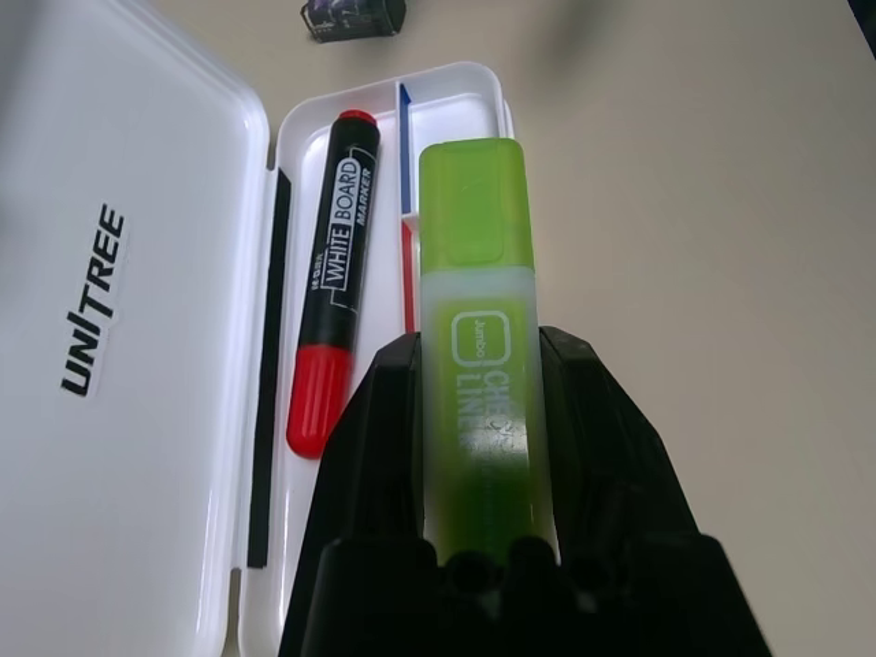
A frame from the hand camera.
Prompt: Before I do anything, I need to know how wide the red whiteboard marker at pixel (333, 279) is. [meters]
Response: 0.017m

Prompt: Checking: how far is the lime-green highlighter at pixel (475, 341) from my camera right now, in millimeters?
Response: 106mm

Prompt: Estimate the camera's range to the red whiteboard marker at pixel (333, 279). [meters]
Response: 0.172m

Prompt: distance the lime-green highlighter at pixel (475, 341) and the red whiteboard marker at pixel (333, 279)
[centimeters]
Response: 7.9cm

